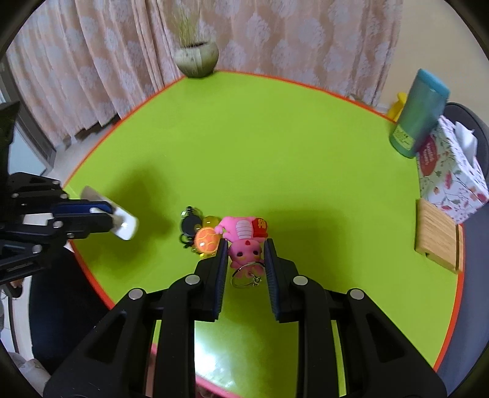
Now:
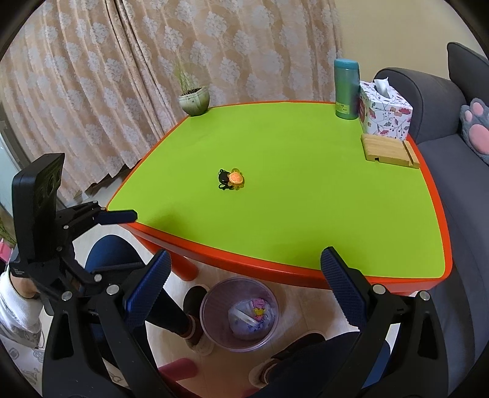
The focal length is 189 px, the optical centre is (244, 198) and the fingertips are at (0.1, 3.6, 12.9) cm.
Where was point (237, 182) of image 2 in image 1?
[207, 251]
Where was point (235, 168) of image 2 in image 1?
[212, 216]
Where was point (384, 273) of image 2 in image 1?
out of view
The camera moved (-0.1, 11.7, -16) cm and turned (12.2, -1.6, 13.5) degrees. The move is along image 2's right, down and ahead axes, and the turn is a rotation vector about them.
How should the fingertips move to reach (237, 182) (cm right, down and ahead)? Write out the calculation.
Match in image 1: (207, 251)
Lens distortion: small
Corrected for the turn = (207, 251) rotated by (-12.2, 1.6, -13.5) degrees = (229, 305)
Shift in y = 305 - 182 = 123 px
Pixels from centre = 305 - 198 = 107 px
Depth = (focal length × move down - pixels from centre × move ahead) / shift = (189 × 11.7 - 107 × (-16)) / 123 = (2211.3 - (-1712)) / 123 = 3923.3 / 123 = 31.9 cm
Right of the camera = (x - centre x) × depth / focal length = (237 - 244) × 31.9 / 189 = -1.2 cm
Down from the camera = (y - centre y) × depth / focal length = (182 - 198) × 31.9 / 189 = -2.7 cm
Offset = (right, down, depth) - fingertips = (-1.2, -2.7, 31.9) - (0.1, 3.6, 12.9) = (-1.3, -6.3, 19.0) cm
Between the fingers? no
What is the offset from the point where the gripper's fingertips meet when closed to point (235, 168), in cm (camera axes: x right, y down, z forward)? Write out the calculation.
Match in image 1: (212, 216)
Lens distortion: small
Corrected for the turn = (212, 216) rotated by (-12.2, 1.6, -13.5) degrees = (226, 264)
Shift in y = 264 - 168 = 96 px
Pixels from centre = 264 - 198 = 66 px
Depth = (focal length × move down - pixels from centre × move ahead) / shift = (189 × 11.7 - 66 × (-16)) / 96 = (2211.3 - (-1056)) / 96 = 3267.3 / 96 = 34.0 cm
Right of the camera = (x - centre x) × depth / focal length = (235 - 244) × 34.0 / 189 = -1.6 cm
Down from the camera = (y - centre y) × depth / focal length = (168 - 198) × 34.0 / 189 = -5.4 cm
Offset = (right, down, depth) - fingertips = (-1.6, -5.4, 34.0) - (0.1, 3.6, 12.9) = (-1.7, -9.0, 21.1) cm
Between the fingers? no
